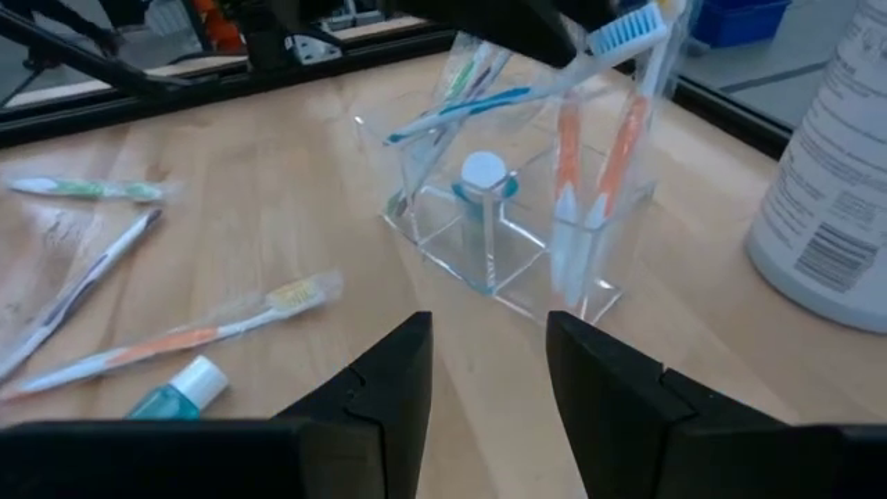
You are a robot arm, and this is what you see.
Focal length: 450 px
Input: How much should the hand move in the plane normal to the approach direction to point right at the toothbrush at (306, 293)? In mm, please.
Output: 94 mm left, then 62 mm down
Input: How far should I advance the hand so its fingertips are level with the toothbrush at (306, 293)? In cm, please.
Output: approx. 14.7 cm
